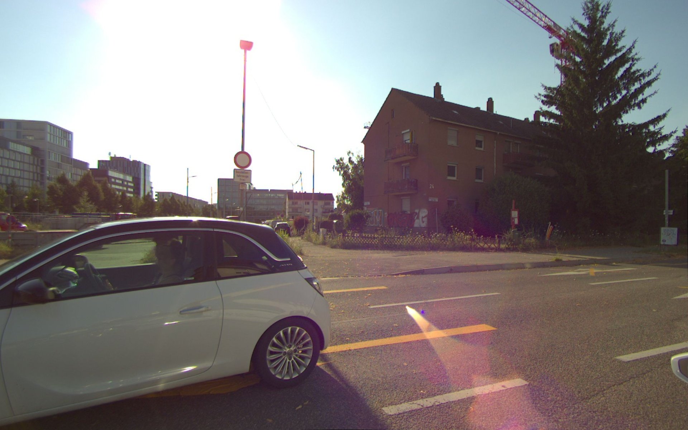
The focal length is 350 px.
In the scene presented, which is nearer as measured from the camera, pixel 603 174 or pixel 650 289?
pixel 650 289

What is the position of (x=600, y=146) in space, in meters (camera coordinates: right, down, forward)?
(18.91, -5.05, 26.24)

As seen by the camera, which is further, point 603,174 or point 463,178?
point 463,178

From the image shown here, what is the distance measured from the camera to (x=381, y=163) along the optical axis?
33251 millimetres

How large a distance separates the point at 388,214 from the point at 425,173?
18.6 feet

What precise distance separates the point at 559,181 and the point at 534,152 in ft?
10.4

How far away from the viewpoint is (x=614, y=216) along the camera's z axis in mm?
25553

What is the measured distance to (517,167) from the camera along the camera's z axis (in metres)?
34.1

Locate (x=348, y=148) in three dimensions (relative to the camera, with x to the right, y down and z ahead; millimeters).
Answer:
(373, -11300, 60224)

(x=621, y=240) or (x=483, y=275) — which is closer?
(x=483, y=275)

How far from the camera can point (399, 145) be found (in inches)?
1150

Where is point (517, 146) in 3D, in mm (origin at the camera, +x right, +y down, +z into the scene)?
(16606, -6689, 34292)

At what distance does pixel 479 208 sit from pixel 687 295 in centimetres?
2099

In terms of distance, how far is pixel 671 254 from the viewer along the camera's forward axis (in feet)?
52.7

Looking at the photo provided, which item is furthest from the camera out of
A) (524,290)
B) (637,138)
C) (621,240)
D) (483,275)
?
(637,138)

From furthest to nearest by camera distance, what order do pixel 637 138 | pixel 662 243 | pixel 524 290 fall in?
pixel 637 138 → pixel 662 243 → pixel 524 290

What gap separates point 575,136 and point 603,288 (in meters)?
24.8

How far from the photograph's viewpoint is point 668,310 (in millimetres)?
5929

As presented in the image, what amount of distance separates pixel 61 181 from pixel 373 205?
7920 cm

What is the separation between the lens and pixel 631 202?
26.3 meters

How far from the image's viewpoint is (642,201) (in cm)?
2596

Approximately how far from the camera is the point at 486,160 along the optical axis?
105ft

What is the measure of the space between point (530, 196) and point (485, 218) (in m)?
3.46
